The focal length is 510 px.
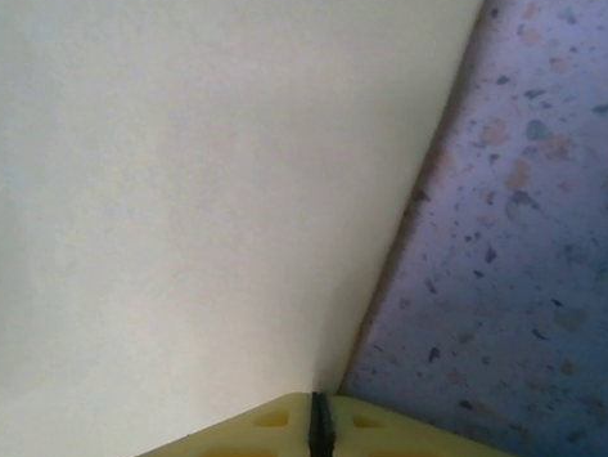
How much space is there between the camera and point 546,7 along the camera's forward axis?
2.63 inches

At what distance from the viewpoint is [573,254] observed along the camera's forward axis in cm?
6.8

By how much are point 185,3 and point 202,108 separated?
0.058 ft

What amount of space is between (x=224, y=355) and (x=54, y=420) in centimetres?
5.0

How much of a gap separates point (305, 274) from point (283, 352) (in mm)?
16

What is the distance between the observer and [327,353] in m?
0.09

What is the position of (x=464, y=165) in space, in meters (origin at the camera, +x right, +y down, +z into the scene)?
(0.024, -0.009, 0.075)

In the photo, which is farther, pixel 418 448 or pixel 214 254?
pixel 214 254

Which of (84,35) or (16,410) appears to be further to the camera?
(16,410)

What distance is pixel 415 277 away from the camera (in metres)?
0.08

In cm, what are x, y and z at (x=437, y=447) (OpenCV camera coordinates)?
(1.9, 3.0, 6.9)

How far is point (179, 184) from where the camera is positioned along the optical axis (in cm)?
9.3

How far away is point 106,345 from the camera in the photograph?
0.11 m

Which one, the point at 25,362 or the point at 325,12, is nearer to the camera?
the point at 325,12

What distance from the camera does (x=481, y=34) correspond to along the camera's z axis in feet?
0.24

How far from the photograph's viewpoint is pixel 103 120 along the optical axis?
96mm

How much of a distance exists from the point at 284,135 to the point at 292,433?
0.153ft
